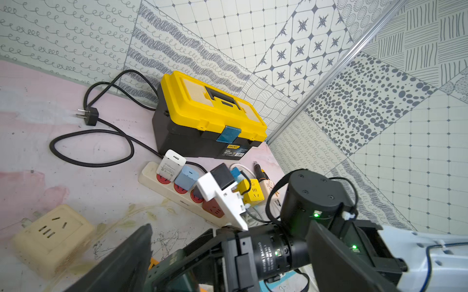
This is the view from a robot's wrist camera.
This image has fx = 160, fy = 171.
the plug at pixel (91, 114) ahead of fingertips along the tool axis	30.1 centimetres.
the plug at pixel (91, 114) left-right offset from the gripper axis	31.8 centimetres to the left.
